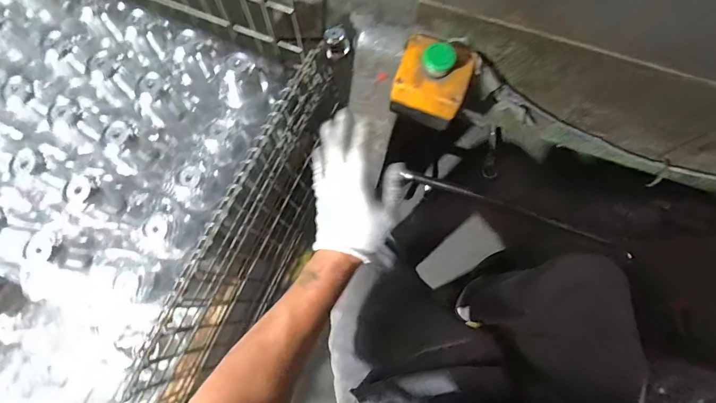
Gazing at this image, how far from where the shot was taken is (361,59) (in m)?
0.630

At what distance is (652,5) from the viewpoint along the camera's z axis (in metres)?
0.619

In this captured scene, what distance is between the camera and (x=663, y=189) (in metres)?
0.714

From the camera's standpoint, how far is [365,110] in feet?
2.306

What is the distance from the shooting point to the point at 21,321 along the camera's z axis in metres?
0.843

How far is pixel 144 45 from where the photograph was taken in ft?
2.357

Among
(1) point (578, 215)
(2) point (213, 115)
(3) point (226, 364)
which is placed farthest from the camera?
(1) point (578, 215)

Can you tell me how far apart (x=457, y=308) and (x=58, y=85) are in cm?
98.7

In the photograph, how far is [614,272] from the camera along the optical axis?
61.4 cm

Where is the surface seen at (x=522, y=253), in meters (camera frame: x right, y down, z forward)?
(0.468, 0.147, 1.063)

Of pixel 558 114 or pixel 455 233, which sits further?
pixel 455 233

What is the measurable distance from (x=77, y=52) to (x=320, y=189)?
603mm

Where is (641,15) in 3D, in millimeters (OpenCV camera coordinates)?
(492, -322, 649)

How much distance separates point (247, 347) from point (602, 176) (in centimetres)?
96.9

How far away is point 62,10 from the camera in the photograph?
77.5cm

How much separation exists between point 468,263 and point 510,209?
190 mm

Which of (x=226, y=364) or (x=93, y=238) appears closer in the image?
(x=226, y=364)

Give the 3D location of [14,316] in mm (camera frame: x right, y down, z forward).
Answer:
(-773, 259, 843)

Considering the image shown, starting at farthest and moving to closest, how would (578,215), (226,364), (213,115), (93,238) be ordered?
(578,215) → (213,115) → (93,238) → (226,364)

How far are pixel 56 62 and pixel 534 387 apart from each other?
3.095 feet

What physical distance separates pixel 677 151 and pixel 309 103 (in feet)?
2.001

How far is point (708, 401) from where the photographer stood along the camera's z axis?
565 millimetres

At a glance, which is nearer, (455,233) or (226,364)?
(226,364)
